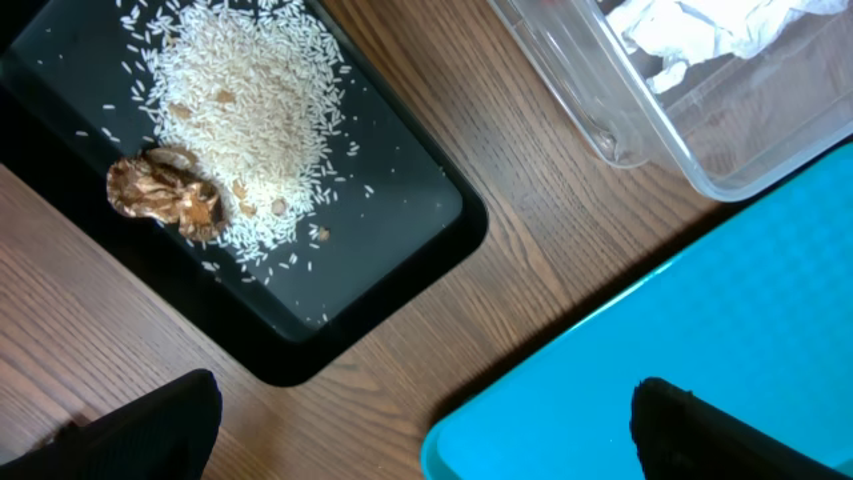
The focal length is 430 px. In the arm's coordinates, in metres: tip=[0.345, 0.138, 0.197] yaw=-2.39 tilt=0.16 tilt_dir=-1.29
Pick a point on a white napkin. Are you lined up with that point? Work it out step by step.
White napkin: pixel (685, 31)
Spot straight below the gripper: (406, 197)
Offset right in the picture ≈ 0.147 m
Offset up in the picture ≈ 0.099 m
Picture right, in the arm's axes = (cos(yaw), sin(yaw)) = (cos(-2.39), sin(-2.39)) = (-0.731, -0.683)
Picture up, in the arm's axes = (-sin(yaw), cos(yaw)) = (0.683, -0.731)
Move = offset right × picture right + offset up × picture up = 0.147 × (-0.731, -0.683) + 0.099 × (0.683, -0.731) = (-0.040, -0.173) m
New position = tip + move = (0.345, 0.138) + (-0.040, -0.173) = (0.305, -0.035) m
Distance to move = √((-0.040)² + (-0.173)²) = 0.178 m
Lined up (within 0.02 m)? 0.178 ≥ 0.02, so no
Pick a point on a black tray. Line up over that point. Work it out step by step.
Black tray: pixel (407, 232)
Spot straight below the gripper: (406, 197)
Offset right in the picture ≈ 0.001 m
Offset up in the picture ≈ -0.024 m
Picture right, in the arm's axes = (cos(yaw), sin(yaw)) = (cos(-2.39), sin(-2.39)) = (-0.731, -0.683)
Picture up, in the arm's axes = (-sin(yaw), cos(yaw)) = (0.683, -0.731)
Move = offset right × picture right + offset up × picture up = 0.001 × (-0.731, -0.683) + (-0.024) × (0.683, -0.731) = (-0.017, 0.017) m
New position = tip + move = (0.345, 0.138) + (-0.017, 0.017) = (0.328, 0.155) m
Distance to move = √((-0.017)² + 0.017²) = 0.024 m
Lined up before the move (within 0.02 m)? 0.024 ≥ 0.02, so no
